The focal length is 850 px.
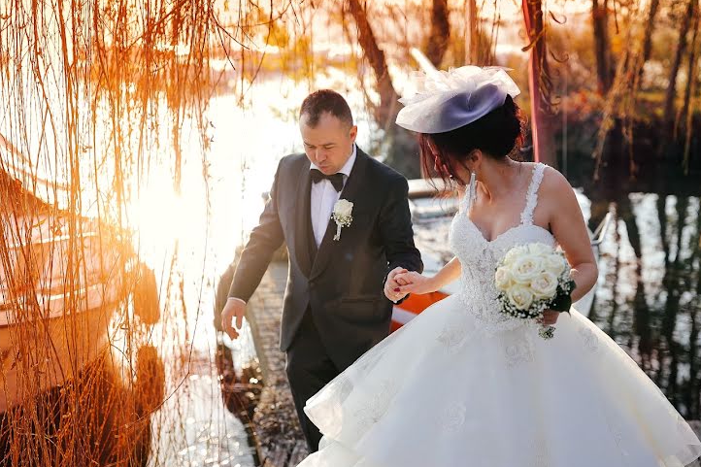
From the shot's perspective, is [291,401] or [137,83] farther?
[291,401]

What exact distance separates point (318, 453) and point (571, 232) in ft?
3.41

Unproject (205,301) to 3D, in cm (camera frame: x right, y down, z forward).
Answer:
(-58, 27, 344)

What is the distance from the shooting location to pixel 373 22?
6784 millimetres

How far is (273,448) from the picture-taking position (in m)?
4.89

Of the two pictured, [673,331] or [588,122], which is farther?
[588,122]

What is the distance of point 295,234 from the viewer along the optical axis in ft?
11.1

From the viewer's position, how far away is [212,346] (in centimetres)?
797

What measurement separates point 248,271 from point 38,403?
91 centimetres

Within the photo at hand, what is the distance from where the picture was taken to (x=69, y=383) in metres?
2.85

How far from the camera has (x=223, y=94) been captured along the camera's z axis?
321cm

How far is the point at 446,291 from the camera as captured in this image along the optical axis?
6.95 meters

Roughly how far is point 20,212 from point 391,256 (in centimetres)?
134

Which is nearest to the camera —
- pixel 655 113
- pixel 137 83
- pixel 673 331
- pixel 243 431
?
pixel 137 83

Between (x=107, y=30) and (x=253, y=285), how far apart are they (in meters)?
1.16

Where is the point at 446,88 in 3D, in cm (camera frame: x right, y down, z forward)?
(30, -45, 264)

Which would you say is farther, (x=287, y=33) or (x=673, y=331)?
(x=673, y=331)

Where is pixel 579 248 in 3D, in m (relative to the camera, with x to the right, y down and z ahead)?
(0.68, 0.04, 2.50)

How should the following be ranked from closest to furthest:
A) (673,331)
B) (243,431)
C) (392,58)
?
(243,431), (673,331), (392,58)

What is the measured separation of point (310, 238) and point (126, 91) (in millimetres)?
947

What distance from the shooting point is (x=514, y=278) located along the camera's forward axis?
7.20 ft

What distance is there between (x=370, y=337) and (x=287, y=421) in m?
2.33

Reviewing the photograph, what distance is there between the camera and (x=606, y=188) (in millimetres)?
16368
